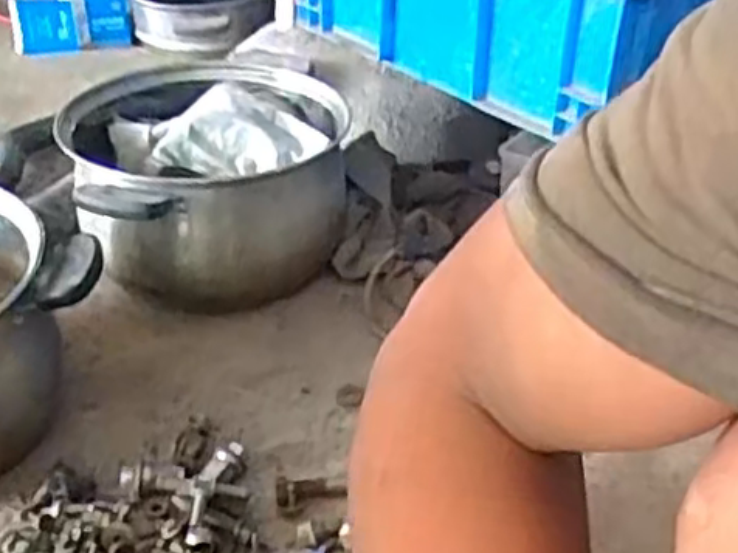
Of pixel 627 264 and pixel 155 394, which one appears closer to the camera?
pixel 627 264

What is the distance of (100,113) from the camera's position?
1077mm

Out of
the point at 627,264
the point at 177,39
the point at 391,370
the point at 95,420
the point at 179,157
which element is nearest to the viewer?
the point at 627,264

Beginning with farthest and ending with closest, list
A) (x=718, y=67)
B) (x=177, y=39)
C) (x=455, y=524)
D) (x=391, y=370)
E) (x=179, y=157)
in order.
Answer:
1. (x=177, y=39)
2. (x=179, y=157)
3. (x=391, y=370)
4. (x=455, y=524)
5. (x=718, y=67)

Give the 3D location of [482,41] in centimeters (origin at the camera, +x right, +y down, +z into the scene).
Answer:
(10.3, -21.0, 87.5)

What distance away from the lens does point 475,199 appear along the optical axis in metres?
1.16

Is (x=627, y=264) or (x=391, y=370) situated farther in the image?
(x=391, y=370)

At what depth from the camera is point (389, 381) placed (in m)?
0.32

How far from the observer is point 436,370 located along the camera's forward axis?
0.977 feet

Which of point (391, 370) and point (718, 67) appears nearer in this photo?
point (718, 67)

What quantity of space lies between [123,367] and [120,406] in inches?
1.88

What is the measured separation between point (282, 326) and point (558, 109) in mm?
332

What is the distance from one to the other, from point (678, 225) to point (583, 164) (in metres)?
0.05

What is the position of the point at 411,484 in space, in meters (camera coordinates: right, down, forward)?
(0.013, 0.062, 0.283)

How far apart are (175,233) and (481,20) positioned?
1.100 feet

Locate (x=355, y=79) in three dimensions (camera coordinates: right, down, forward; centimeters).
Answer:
(-1.6, -25.5, 127.8)

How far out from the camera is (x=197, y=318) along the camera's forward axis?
0.94m

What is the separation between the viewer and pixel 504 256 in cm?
26.8

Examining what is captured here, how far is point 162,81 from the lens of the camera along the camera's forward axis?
1.10 m

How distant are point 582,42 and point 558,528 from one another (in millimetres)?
572

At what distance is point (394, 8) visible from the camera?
0.96m

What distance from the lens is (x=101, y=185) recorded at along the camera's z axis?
34.68 inches

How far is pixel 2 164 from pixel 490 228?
103.4 centimetres
